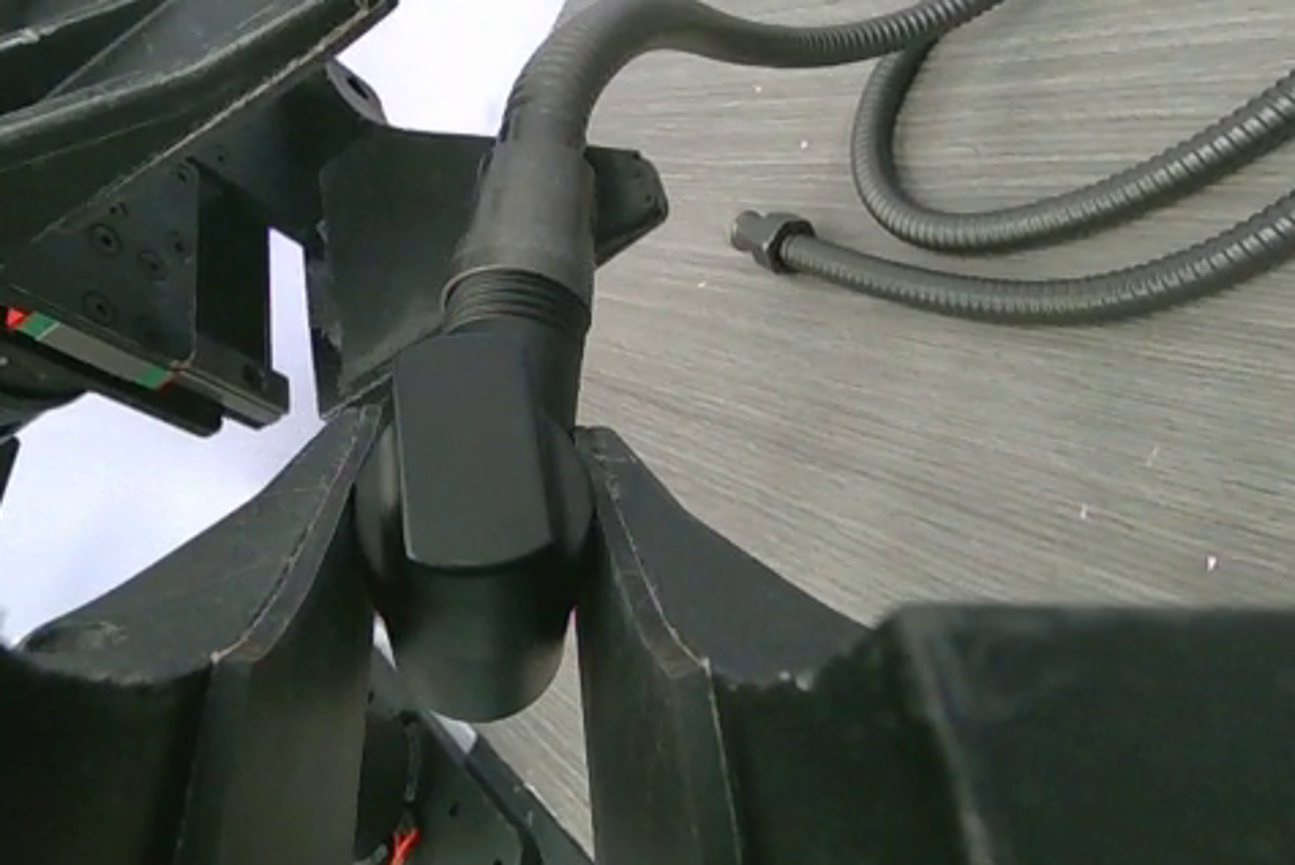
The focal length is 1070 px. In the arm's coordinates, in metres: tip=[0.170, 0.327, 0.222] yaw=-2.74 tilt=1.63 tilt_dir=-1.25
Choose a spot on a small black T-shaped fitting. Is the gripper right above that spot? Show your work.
Small black T-shaped fitting: pixel (475, 503)
Going straight down, the gripper lands at: (1205, 808)
Error right in the picture ≈ 0.025 m (measured in the arm's xy plane; from this camera angle, the point appears left of the landing spot)
Error up in the picture ≈ -0.031 m (measured in the arm's xy plane; from this camera angle, the point appears above the landing spot)
Picture right, in the arm's axes = (cos(yaw), sin(yaw)) = (cos(-2.74), sin(-2.74)) = (-0.920, -0.391)
Picture up, in the arm's axes = (-sin(yaw), cos(yaw)) = (0.391, -0.920)
Move = error right × picture right + error up × picture up = 0.025 × (-0.920, -0.391) + (-0.031) × (0.391, -0.920) = (-0.035, 0.019) m
Goal = tip + move = (0.170, 0.327) + (-0.035, 0.019) = (0.135, 0.346) m
Length of the move = √((-0.035)² + 0.019²) = 0.040 m
Lined up (within 0.02 m)? 0.040 ≥ 0.02, so no
